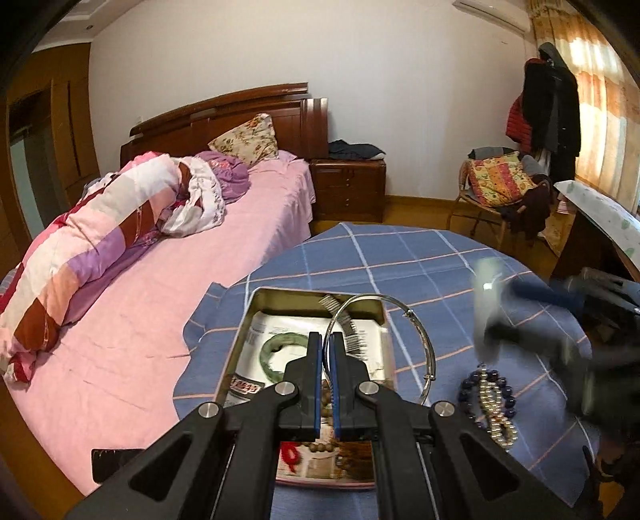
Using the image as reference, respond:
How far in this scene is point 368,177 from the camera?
1576 millimetres

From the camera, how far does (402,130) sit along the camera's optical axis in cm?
167.4

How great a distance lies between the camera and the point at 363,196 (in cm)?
166.2

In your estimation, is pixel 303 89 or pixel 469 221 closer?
pixel 303 89

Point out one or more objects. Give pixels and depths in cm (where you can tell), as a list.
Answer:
- cushion (499,184): 109.8 cm
- nightstand (348,192): 165.3 cm
- green jade bangle (277,345)
- blue checked tablecloth (400,256): 40.0 cm
- pink bed (159,280): 60.2 cm
- black phone (112,464)

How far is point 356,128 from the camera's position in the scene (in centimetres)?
170.3

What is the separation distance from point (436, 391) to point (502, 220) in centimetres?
125.5

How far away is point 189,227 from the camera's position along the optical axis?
2.622ft

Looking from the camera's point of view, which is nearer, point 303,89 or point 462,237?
point 462,237

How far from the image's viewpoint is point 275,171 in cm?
141.0

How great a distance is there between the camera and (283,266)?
1.253 feet

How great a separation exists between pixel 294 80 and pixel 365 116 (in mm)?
638

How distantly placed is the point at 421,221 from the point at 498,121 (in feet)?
4.256

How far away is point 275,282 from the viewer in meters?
0.353

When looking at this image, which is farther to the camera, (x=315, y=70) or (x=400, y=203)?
(x=400, y=203)

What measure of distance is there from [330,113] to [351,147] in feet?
1.134

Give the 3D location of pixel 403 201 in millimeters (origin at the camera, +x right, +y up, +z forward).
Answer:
(718, 663, 2050)

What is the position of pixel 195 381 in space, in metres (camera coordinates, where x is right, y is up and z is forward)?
(-0.138, -0.115, 0.225)
